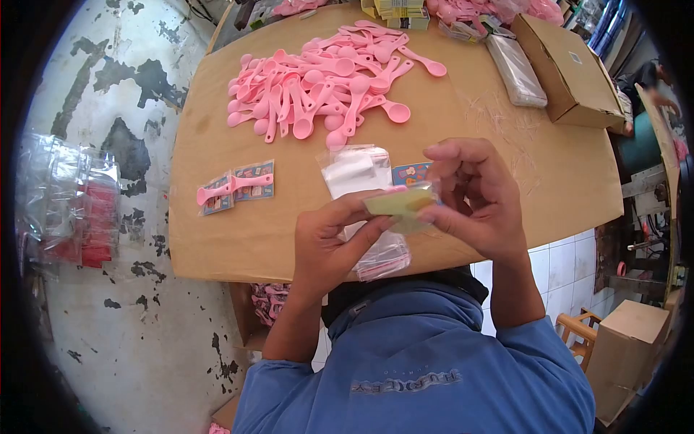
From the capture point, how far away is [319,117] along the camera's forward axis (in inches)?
14.22

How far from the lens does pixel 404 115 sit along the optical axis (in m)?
0.335

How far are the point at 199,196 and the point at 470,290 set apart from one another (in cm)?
64.4

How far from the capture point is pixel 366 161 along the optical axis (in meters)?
0.334

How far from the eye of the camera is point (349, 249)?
21.4 centimetres

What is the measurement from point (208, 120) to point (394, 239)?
0.501m

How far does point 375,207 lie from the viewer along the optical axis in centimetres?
19.6

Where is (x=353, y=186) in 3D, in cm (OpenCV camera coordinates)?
(-0.3, -3.8, 33.5)

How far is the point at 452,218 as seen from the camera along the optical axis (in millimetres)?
178

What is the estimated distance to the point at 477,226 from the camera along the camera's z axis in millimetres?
175

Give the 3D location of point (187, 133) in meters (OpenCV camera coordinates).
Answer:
(-0.431, -0.199, 0.425)

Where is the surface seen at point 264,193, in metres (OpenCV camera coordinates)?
(-0.161, -0.032, 0.370)

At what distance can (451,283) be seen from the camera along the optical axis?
0.446 m

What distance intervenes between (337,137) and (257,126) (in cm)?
17.1

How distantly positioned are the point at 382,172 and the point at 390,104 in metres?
0.121

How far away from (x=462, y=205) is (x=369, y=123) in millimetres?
213

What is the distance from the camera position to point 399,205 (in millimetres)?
195

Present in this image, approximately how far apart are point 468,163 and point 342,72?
0.295 m
